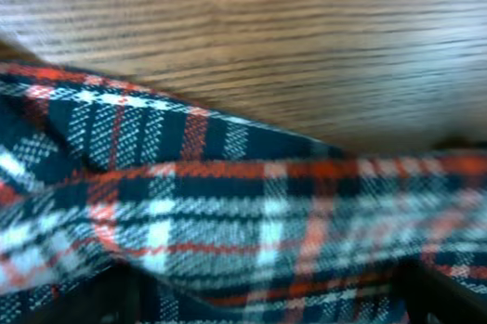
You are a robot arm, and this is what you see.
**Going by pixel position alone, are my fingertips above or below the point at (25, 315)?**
In the picture, the fingertips are above the point at (25, 315).

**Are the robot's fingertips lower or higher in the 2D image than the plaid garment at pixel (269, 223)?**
In the 2D image, the robot's fingertips appear lower than the plaid garment at pixel (269, 223).

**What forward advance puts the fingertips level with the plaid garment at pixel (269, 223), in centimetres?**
Estimated 0.7 centimeters.

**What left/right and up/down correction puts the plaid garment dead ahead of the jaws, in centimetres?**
0.0 centimeters to the left and 1.4 centimeters up, then it's aligned.

